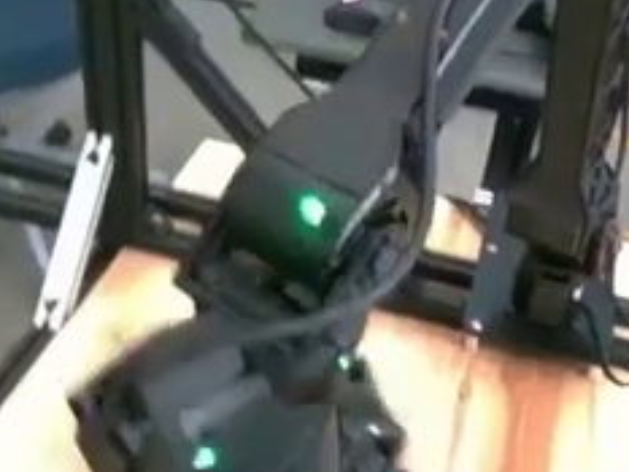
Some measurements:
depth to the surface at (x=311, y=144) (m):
0.373
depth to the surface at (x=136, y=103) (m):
0.703
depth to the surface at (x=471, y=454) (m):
0.625
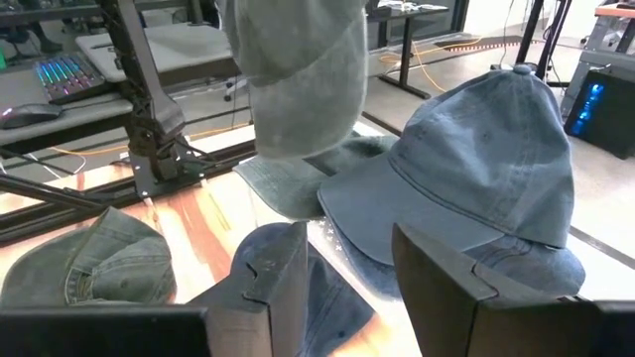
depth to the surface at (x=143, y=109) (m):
0.545
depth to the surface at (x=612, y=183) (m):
1.943
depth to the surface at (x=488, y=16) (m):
4.426
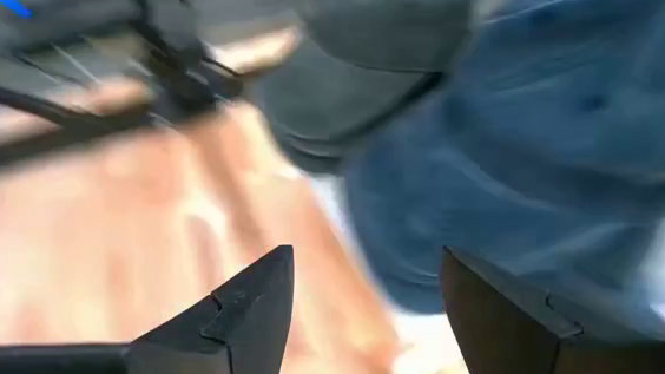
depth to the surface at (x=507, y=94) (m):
0.212
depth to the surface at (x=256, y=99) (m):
0.360
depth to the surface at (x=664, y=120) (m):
0.154
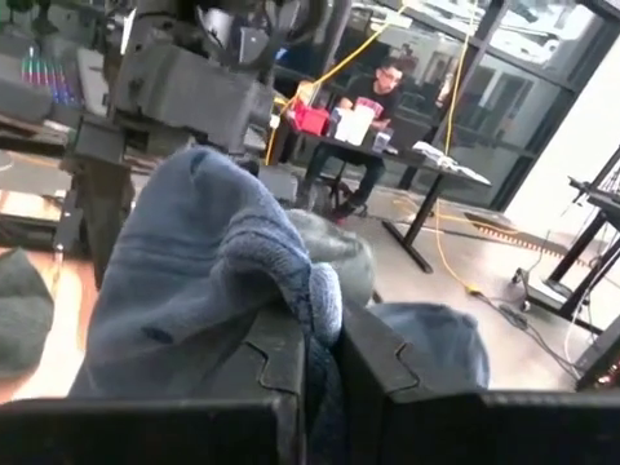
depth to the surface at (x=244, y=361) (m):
0.066
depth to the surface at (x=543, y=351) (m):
2.813
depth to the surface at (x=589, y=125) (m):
4.490
